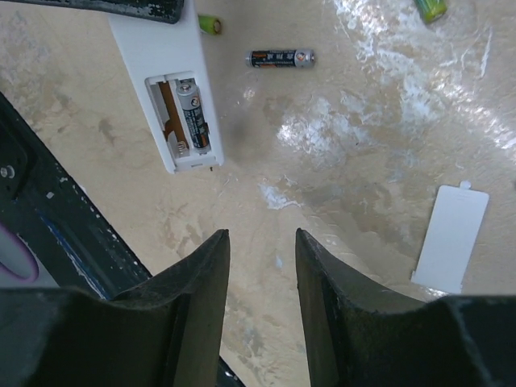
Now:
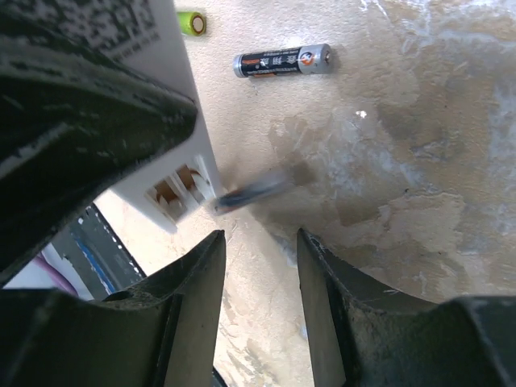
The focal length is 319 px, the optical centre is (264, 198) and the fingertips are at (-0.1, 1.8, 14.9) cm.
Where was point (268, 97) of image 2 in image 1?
[266, 82]
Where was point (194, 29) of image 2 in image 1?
[214, 29]
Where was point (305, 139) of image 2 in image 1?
[291, 112]
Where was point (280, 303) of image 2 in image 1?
[259, 241]
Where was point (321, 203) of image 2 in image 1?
[299, 157]
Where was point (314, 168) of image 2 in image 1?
[296, 132]
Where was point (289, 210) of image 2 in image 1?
[273, 164]
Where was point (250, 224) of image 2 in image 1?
[240, 178]
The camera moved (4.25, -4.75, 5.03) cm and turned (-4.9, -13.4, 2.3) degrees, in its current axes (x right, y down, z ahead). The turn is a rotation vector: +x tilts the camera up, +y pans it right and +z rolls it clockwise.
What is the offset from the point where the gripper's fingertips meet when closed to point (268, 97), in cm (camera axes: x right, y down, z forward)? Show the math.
In image 1: (266, 82)
Lens distortion: small
Without the rotation = (266, 82) rotated by (4.9, 13.4, -2.3) degrees = (338, 45)
Shift in x = 338 − 268 = 70 px
Pixels from centre = 338 − 264 = 74 px
Depth = (focal length × move right − pixels from centre × move ahead) / shift = (319 × 4.25 − 74 × 5.03) / 70 = (1355.75 − 372.22) / 70 = 983.53 / 70 = 14.1 cm
Right of the camera = (x − centre x) × depth / focal length = (268 − 264) × 14.1 / 319 = 0.2 cm
Down from the camera = (y − centre y) × depth / focal length = (97 − 198) × 14.1 / 319 = -4.5 cm
Offset = (right, down, depth) − fingertips = (0.2, -4.5, 14.1) − (-0.1, 1.8, 14.9) = (0.3, -6.3, -0.8) cm
Is that point where the fingertips would close? no
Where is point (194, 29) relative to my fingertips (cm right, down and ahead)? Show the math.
In image 1: (214, 29)
Lens distortion: small
Without the rotation = (214, 29) rotated by (4.9, 13.4, -2.3) degrees = (281, -5)
Shift in x = 281 − 194 = 87 px
Pixels from centre = 281 − 264 = 17 px
Depth = (focal length × move right − pixels from centre × move ahead) / shift = (319 × 4.25 − 17 × 5.03) / 87 = (1355.75 − 85.51) / 87 = 1270.24 / 87 = 14.6 cm
Right of the camera = (x − centre x) × depth / focal length = (194 − 264) × 14.6 / 319 = -3.2 cm
Down from the camera = (y − centre y) × depth / focal length = (29 − 198) × 14.6 / 319 = -7.7 cm
Offset = (right, down, depth) − fingertips = (-3.2, -7.7, 14.6) − (-0.1, 1.8, 14.9) = (-3.1, -9.5, -0.3) cm
Is that point where the fingertips would close? no
